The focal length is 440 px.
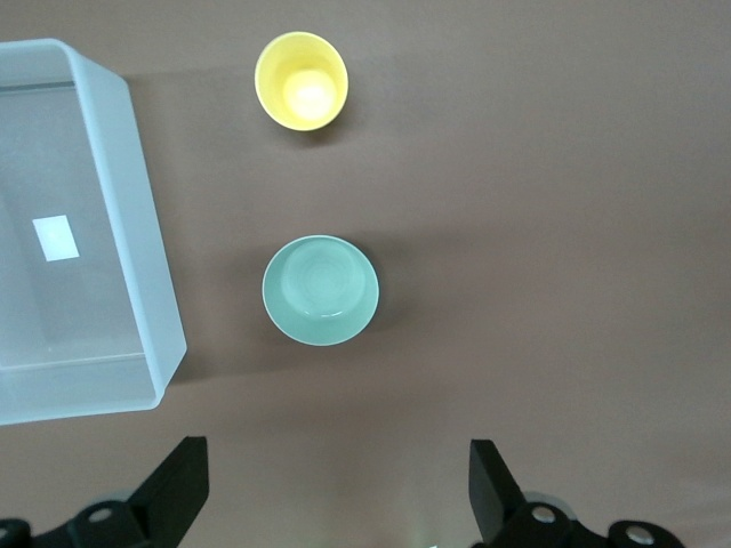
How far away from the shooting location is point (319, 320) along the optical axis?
51.1 centimetres

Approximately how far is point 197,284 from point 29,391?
20.5cm

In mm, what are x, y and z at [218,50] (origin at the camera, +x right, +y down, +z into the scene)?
(-148, -224, 432)

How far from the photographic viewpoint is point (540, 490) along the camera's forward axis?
0.599 meters

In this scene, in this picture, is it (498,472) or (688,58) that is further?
(688,58)

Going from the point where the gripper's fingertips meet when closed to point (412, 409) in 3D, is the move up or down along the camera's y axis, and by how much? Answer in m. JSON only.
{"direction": "down", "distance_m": 0.101}

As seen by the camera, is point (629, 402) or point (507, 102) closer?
point (507, 102)

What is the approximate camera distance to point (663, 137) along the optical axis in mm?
474

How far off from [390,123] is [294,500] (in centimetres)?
48.9

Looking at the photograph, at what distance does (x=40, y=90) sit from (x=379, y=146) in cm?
34.0

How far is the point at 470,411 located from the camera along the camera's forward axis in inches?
22.01

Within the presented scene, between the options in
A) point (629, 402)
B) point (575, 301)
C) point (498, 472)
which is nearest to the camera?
point (498, 472)

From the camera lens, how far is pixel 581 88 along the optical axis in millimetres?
456

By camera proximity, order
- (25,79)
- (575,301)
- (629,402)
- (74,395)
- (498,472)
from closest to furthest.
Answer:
(498,472), (25,79), (74,395), (575,301), (629,402)

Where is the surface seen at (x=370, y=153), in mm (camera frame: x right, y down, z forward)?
(2, -132, 466)

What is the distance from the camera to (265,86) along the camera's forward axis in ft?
1.292

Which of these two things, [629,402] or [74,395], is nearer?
[74,395]

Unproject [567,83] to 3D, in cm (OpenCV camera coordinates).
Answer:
(20.5, -20.2, 45.4)

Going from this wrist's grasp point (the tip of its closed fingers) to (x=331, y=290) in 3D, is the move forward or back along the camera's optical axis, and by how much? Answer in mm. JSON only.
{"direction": "forward", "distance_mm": 342}

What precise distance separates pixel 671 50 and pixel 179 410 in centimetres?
67.6

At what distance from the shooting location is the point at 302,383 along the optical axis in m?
0.537

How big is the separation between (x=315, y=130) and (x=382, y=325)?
229 mm

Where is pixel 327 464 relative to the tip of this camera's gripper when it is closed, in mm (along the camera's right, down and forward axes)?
(-44, 177, 407)

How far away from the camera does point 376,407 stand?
551 millimetres

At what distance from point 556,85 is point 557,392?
361 millimetres

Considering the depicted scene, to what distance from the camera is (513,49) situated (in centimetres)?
44.3

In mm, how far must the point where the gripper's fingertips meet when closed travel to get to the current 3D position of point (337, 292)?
347
